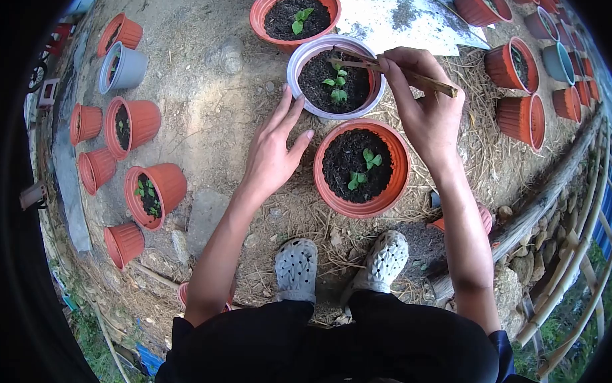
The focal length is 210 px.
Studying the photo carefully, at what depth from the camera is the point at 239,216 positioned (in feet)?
0.978

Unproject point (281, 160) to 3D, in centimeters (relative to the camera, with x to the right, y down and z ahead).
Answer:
(-3.6, -4.6, 30.4)

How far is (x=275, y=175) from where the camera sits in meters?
0.306

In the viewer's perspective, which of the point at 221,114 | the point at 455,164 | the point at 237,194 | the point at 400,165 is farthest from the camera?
the point at 221,114

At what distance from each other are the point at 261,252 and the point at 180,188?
0.940 feet

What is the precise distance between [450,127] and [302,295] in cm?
47.0

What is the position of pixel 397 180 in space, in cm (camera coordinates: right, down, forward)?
(17.6, -2.1, 37.0)

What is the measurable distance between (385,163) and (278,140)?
223mm

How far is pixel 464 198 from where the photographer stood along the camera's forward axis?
0.204 meters

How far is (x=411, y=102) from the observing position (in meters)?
0.178

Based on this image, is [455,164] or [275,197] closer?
[455,164]

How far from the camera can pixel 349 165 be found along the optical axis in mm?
387

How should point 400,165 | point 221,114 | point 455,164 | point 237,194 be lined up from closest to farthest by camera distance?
point 455,164, point 237,194, point 400,165, point 221,114

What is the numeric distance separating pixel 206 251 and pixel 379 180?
0.347 meters

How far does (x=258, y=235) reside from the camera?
539mm

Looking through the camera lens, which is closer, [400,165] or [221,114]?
[400,165]

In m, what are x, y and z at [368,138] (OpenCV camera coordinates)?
(0.119, -0.102, 0.372)

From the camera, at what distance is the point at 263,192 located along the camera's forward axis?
0.304 metres

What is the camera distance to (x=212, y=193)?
505 mm

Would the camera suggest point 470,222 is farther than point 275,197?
No

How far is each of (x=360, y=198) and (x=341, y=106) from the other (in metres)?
0.181

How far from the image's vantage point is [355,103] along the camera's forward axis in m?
0.366

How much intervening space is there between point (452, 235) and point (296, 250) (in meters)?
0.358
